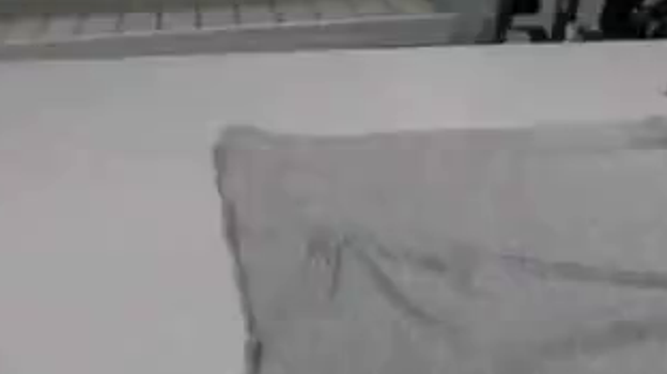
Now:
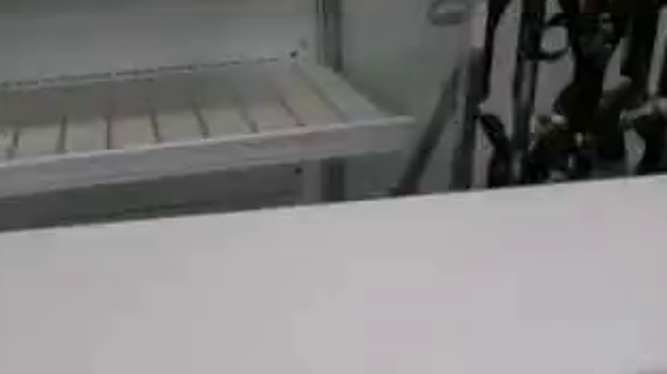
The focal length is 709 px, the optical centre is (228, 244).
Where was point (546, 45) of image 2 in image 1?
out of view
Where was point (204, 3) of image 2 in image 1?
out of view
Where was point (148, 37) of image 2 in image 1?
out of view
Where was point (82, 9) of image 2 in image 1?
out of view
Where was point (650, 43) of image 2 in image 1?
out of view
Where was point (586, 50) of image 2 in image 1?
out of view
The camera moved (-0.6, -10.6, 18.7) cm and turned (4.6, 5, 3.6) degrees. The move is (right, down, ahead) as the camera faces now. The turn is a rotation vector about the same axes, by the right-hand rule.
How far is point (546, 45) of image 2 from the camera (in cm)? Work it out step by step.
Match in image 1: out of view, so can't triangulate
Depth by eye ~ 96.5 cm
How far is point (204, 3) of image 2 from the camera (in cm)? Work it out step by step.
Match in image 1: out of view, so can't triangulate
Depth by eye ~ 112.2 cm
